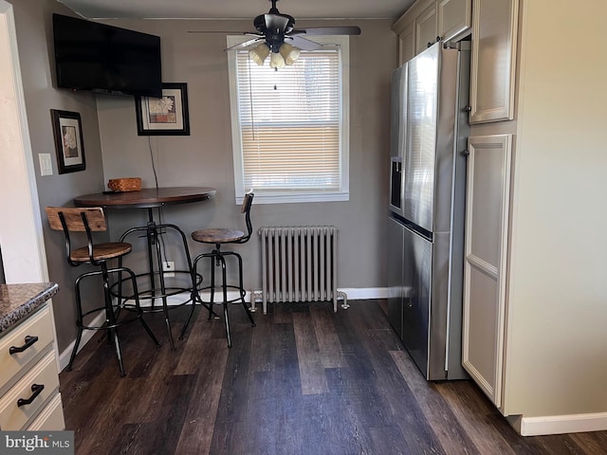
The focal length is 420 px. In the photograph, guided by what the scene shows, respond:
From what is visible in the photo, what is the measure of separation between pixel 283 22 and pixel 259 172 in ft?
5.09

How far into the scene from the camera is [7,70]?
7.27ft

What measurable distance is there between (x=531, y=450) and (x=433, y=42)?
2.32 meters

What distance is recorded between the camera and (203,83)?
11.3ft

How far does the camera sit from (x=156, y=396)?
2363 mm

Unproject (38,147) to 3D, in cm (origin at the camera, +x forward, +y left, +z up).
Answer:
(246, 155, 47)

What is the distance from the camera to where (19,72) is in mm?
2287

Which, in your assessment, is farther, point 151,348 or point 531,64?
point 151,348

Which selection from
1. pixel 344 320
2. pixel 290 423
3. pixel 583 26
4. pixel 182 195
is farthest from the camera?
pixel 344 320

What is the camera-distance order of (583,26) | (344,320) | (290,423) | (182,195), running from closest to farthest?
(583,26) → (290,423) → (182,195) → (344,320)

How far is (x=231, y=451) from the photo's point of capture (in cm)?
192

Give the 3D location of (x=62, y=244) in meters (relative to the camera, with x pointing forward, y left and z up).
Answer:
(2.70, 1.54, -0.11)

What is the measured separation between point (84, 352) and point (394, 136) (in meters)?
2.58

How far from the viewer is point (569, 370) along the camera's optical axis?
1954mm

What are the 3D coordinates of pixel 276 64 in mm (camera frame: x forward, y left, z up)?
(2490, 159, 959)

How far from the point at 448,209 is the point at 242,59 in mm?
2138

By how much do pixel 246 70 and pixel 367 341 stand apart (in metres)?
2.33

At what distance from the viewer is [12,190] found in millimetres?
2328

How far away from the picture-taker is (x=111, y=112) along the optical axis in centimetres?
341

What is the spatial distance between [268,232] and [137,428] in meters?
1.79

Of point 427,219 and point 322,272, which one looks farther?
point 322,272

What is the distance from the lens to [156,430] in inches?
81.7

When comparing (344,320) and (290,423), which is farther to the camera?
(344,320)
